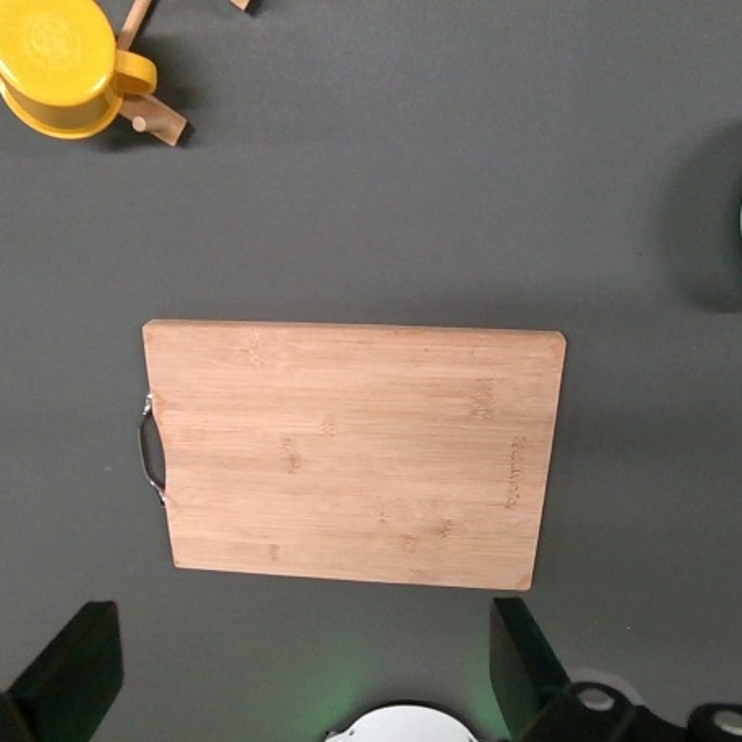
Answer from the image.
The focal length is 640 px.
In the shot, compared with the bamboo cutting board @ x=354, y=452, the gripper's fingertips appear lower.
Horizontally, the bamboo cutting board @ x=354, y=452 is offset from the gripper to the right.
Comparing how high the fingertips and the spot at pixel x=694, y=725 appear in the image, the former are higher.
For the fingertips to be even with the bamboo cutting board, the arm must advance 367 millimeters.
